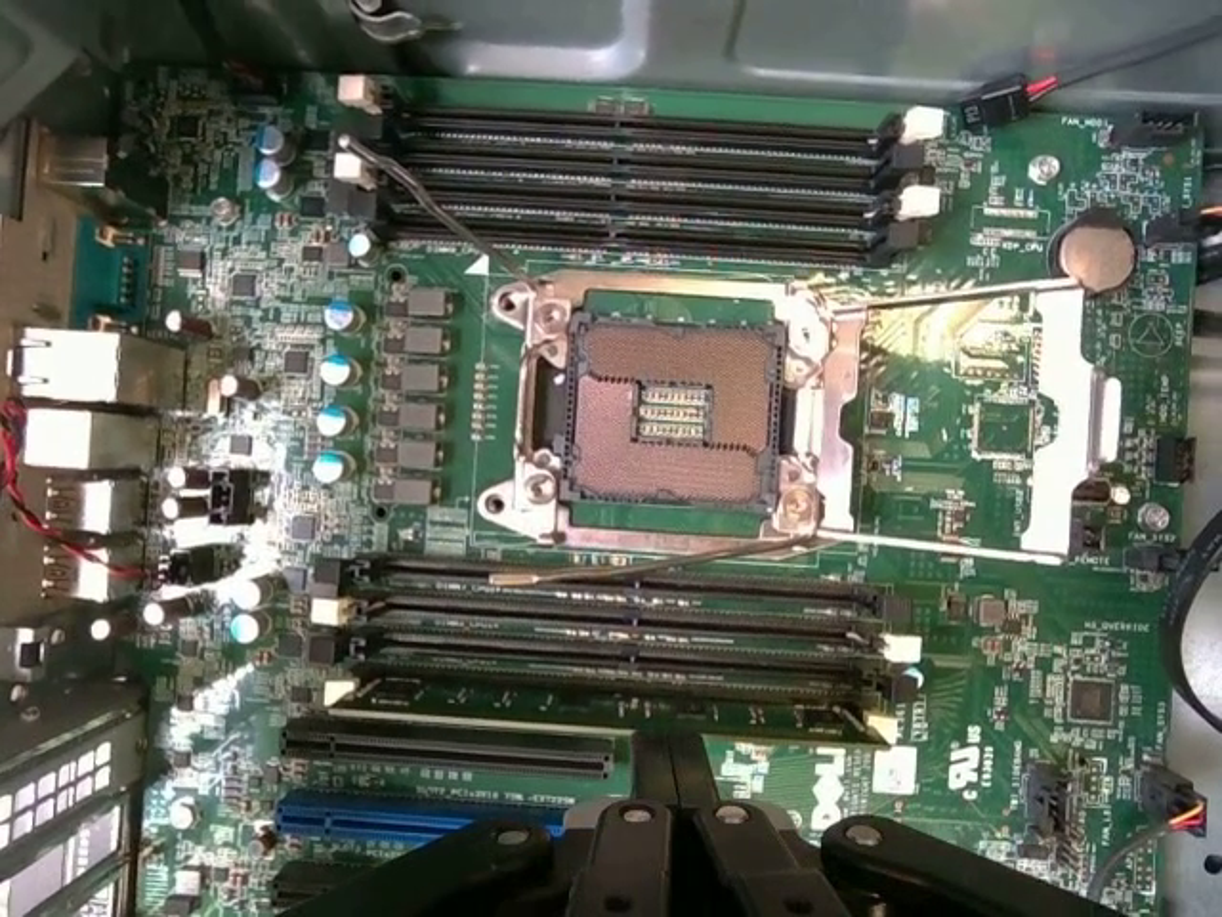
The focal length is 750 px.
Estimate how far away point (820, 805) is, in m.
0.21
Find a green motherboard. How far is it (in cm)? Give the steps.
Location: (1033, 679)
Opposite edges: (263, 494), (1177, 521)
Span in pixels = √((1177 - 263)² + (521 - 494)²) = 914 px
Physical span ≈ 25.6 cm
Distance = focal length × physical span / span in pixels = 750 × 25.6 / 914 = 21.0 cm
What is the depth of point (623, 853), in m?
0.09
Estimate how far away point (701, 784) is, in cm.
12.2
